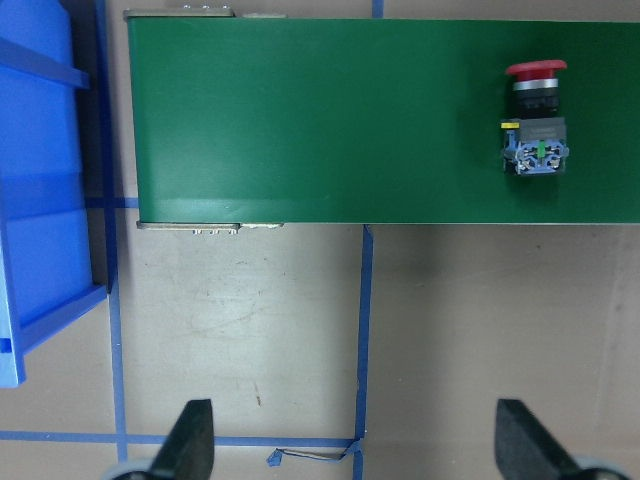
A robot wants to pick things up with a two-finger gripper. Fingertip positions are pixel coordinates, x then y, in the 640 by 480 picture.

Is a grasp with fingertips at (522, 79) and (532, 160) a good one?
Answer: No

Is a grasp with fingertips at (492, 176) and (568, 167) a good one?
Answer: Yes

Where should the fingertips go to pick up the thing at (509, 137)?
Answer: [[488, 120], [566, 120]]

